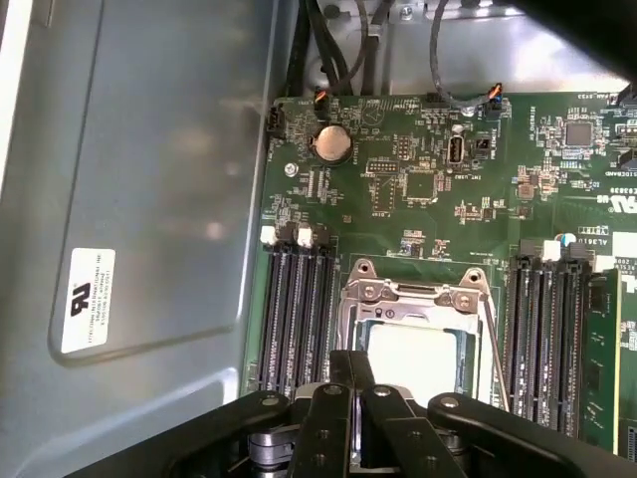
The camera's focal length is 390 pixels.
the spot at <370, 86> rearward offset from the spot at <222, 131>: 2 in
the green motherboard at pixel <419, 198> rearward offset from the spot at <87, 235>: 4 in
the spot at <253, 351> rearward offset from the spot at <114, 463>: 5 in
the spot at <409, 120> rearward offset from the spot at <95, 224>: 4 in
